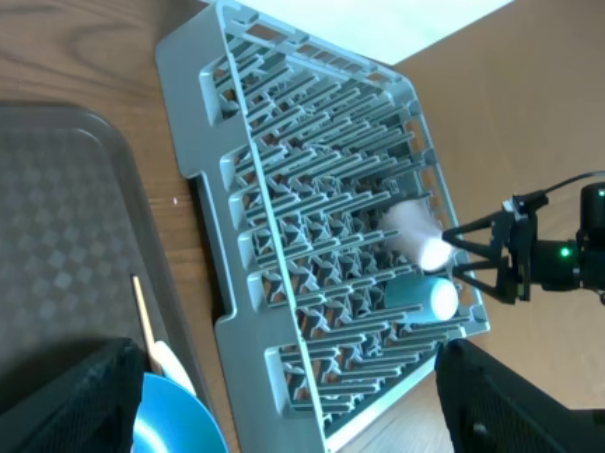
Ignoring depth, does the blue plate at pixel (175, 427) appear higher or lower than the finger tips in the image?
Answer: lower
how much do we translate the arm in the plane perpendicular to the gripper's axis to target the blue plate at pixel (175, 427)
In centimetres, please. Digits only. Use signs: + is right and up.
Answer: (-9.4, -25.0)
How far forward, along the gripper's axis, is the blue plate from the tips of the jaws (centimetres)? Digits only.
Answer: 17.5
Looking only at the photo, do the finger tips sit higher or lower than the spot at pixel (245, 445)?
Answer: higher
